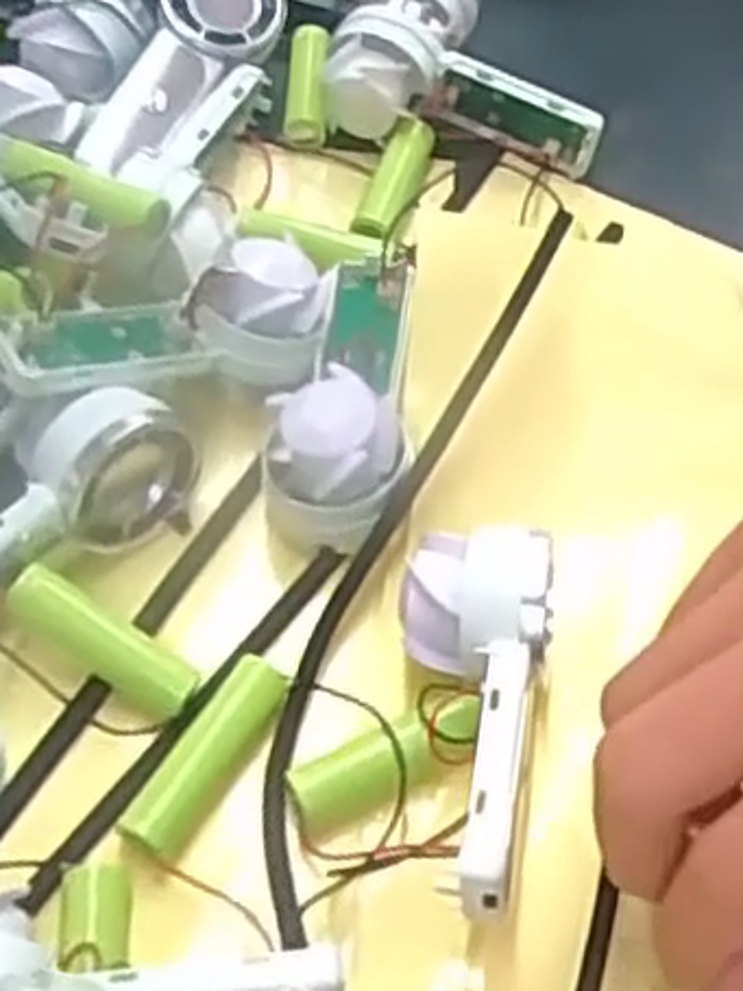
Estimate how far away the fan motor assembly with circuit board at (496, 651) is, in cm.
32.0
